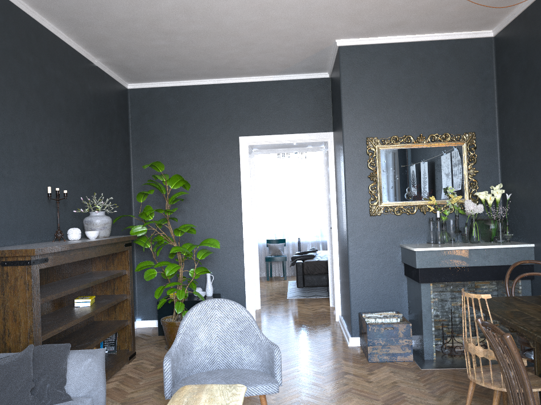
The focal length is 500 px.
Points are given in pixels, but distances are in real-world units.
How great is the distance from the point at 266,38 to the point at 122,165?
2306 mm

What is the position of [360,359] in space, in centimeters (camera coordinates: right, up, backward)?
(79, -139, -445)

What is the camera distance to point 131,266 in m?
4.79

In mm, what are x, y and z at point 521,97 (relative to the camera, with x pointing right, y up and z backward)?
(2174, 910, -4387)

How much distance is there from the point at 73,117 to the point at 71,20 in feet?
2.86

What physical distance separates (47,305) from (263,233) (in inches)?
274

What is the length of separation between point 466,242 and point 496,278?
483 mm

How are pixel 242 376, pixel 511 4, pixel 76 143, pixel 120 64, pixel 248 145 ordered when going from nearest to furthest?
1. pixel 242 376
2. pixel 511 4
3. pixel 76 143
4. pixel 120 64
5. pixel 248 145

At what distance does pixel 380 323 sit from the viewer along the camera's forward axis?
4410 mm

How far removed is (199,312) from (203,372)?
0.34 meters

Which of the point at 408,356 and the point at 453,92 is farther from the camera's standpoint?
the point at 453,92

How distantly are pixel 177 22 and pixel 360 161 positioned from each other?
2125mm

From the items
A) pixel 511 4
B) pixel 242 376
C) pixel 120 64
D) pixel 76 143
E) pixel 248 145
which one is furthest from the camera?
pixel 248 145

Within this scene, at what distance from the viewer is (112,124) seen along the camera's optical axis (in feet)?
18.6

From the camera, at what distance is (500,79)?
4820 millimetres

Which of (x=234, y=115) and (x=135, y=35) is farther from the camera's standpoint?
(x=234, y=115)

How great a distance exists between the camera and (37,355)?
8.39 ft

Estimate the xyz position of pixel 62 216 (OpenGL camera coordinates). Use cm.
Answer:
(-179, -12, -433)

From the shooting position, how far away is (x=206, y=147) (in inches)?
244

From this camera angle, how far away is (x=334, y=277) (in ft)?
19.9

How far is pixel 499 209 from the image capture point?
455 centimetres

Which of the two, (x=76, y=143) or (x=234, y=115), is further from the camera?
(x=234, y=115)

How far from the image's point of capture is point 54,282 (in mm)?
4024
